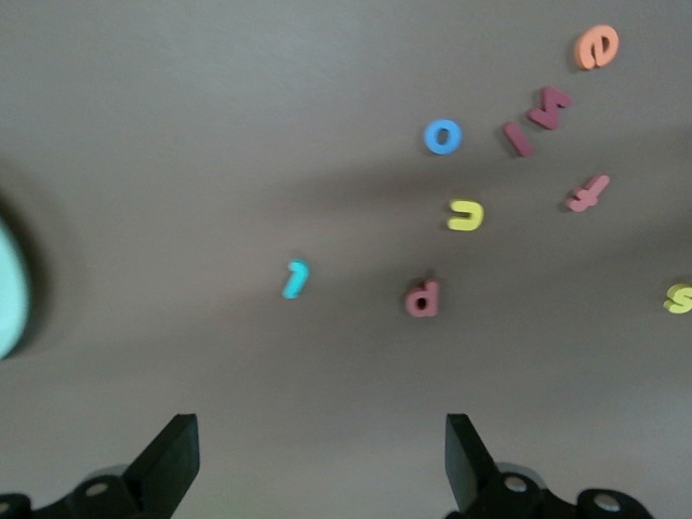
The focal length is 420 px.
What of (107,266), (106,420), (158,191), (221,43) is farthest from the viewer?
(106,420)

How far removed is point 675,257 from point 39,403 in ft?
1.91

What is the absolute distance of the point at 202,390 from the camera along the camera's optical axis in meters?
0.39

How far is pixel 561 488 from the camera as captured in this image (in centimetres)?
43.7

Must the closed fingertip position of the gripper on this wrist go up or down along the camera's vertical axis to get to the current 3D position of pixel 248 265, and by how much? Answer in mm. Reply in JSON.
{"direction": "up", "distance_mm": 61}

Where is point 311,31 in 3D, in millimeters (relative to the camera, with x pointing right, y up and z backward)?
(-25, 157, -281)

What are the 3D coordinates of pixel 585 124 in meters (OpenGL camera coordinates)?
(0.173, 0.102, -0.304)

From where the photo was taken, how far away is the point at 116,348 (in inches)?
14.63

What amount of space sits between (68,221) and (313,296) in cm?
20.2

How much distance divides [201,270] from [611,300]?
347 millimetres

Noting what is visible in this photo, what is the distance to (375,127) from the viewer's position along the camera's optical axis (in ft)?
1.00

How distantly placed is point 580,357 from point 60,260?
1.497ft

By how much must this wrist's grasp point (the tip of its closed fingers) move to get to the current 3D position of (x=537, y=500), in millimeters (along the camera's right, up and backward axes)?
(55, 6, 66)

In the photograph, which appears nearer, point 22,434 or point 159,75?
point 159,75

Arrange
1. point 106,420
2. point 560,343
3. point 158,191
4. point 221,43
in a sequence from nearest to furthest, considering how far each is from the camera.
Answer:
point 221,43 < point 158,191 < point 560,343 < point 106,420

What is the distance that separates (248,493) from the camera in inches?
17.24

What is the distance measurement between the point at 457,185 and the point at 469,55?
0.09 metres

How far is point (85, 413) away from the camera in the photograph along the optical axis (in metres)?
0.40

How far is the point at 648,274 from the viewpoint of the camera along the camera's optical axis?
34.7 centimetres

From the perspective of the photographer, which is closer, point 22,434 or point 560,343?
point 560,343

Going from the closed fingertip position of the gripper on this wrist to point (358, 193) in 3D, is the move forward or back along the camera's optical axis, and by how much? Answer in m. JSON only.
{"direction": "forward", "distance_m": 0.157}

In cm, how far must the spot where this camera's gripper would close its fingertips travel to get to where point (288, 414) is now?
25.4

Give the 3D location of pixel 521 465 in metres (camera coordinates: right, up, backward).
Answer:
(0.176, -0.206, -0.425)

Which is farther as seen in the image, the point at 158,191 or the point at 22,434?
the point at 22,434

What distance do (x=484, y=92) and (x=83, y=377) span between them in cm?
41.9

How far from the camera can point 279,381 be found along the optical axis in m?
0.39

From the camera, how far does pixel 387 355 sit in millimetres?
376
